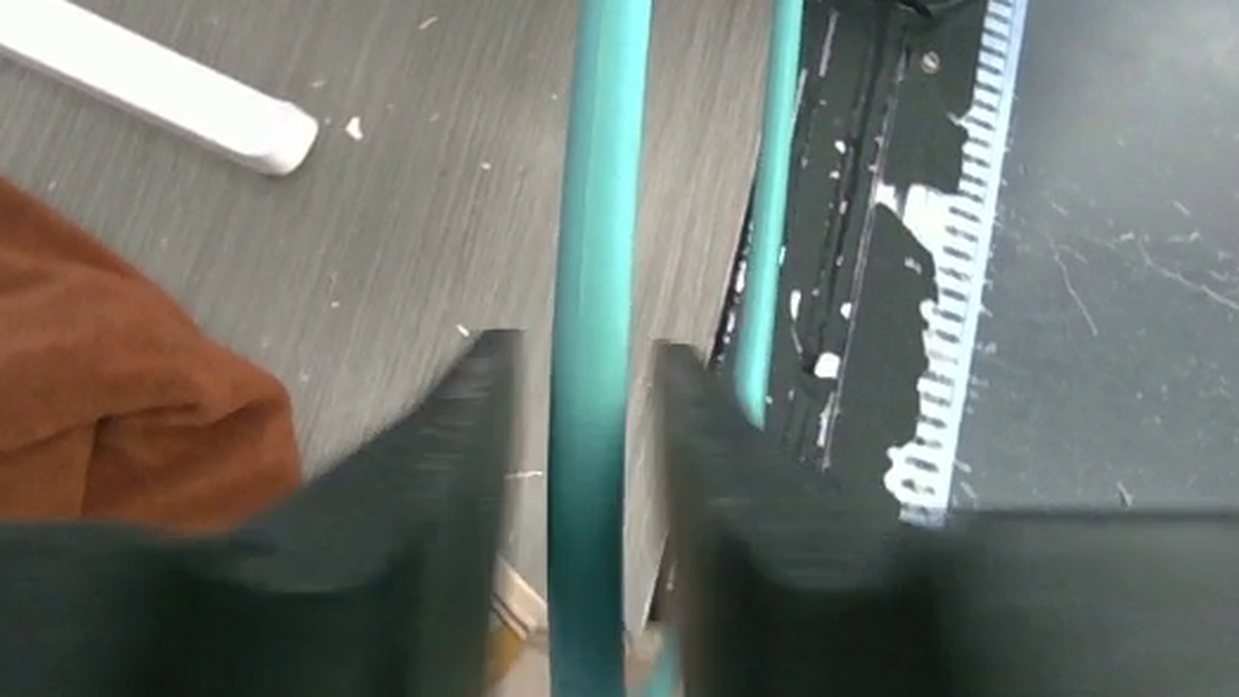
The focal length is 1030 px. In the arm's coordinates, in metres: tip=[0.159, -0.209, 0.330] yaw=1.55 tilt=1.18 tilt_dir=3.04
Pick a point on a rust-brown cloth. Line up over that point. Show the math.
Rust-brown cloth: pixel (5, 387)
Spot straight below the gripper: (576, 361)
Offset right in the image ≈ -0.159 m
Offset up in the image ≈ 0.030 m, after correcting for the viewing angle (in raw pixels, the point is below the landing spot)
Image right, in the arm's axes = (cos(yaw), sin(yaw)) = (cos(1.55), sin(1.55)) = (0.021, 1.000)
Image up, in the arm's axes = (-sin(yaw), cos(yaw)) = (-1.000, 0.021)
Move = offset right * image right + offset up * image up = -0.159 * (0.021, 1.000) + 0.030 * (-1.000, 0.021) = (-0.033, -0.158) m
Target = tip + move = (0.159, -0.209) + (-0.033, -0.158) = (0.126, -0.367) m
Distance to move = sqrt((-0.033)^2 + (-0.158)^2) = 0.161 m
Lined up before moving (within 0.02 m)? 0.161 >= 0.02, so no
